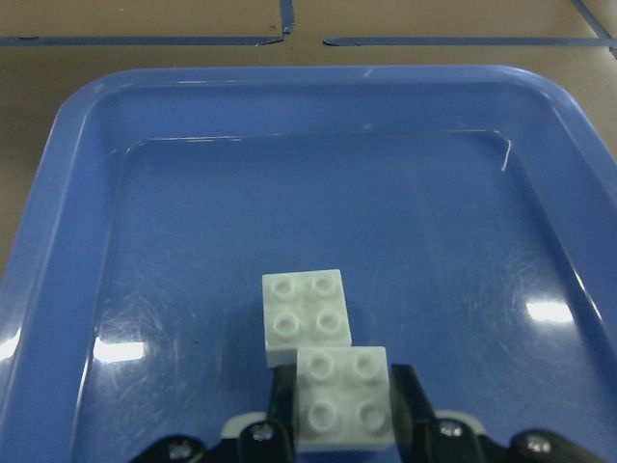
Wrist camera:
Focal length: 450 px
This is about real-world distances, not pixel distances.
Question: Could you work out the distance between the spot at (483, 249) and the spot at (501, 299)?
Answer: 2.7 cm

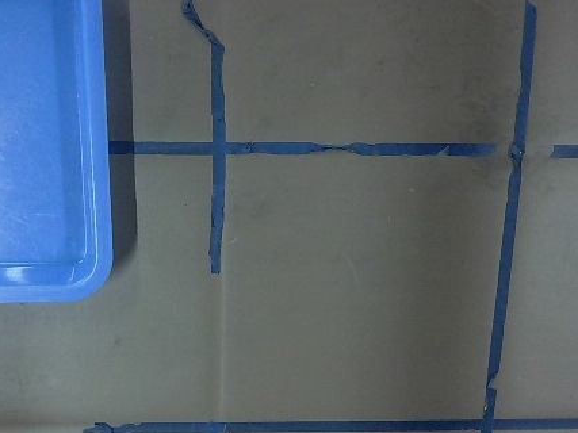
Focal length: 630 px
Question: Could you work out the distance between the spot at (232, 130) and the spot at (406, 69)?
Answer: 14.2 cm

